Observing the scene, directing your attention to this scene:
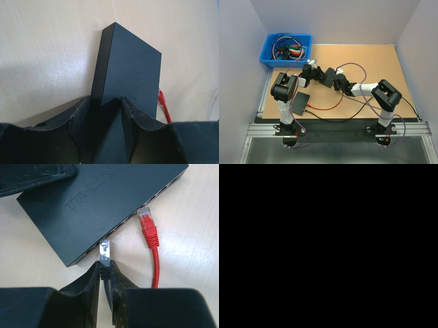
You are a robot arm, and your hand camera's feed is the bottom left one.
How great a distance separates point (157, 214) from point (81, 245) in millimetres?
92

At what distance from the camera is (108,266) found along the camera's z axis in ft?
0.472

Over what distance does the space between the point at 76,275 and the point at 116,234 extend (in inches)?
2.79

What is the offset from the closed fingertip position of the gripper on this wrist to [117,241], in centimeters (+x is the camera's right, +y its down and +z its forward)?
(1.4, -2.5, 1.3)

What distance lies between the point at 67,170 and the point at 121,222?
0.072m

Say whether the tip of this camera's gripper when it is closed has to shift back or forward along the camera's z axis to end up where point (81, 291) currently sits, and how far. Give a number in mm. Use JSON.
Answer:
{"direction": "back", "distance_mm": 78}

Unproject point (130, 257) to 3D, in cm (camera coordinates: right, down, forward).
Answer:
(2.4, 1.2, 15.9)

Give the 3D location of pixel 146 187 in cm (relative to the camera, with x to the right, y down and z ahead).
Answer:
(3.6, -5.8, 13.1)

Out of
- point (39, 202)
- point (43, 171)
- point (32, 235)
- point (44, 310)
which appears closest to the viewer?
point (44, 310)

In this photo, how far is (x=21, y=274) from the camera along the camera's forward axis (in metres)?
0.183

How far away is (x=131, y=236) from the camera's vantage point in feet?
0.522

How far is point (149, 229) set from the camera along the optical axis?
138 mm

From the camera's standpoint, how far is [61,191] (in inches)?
5.69

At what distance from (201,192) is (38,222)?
0.182m

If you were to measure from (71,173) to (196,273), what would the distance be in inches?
6.67

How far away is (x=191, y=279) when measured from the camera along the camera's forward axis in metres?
0.149

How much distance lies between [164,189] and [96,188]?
0.238 feet

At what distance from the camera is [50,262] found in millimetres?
176

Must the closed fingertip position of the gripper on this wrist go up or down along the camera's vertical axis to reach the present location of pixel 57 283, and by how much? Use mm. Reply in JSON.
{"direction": "down", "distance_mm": 28}

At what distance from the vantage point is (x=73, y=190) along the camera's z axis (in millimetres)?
142

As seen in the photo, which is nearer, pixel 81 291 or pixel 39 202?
pixel 81 291

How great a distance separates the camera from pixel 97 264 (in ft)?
0.434

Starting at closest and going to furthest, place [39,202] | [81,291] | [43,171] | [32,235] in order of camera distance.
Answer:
[81,291]
[43,171]
[39,202]
[32,235]

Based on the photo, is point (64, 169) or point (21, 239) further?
point (21, 239)

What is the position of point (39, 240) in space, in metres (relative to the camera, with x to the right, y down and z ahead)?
(-0.093, -0.009, 0.178)

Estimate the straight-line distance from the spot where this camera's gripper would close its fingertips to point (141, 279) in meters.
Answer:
0.047

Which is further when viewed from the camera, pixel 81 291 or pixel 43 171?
pixel 43 171
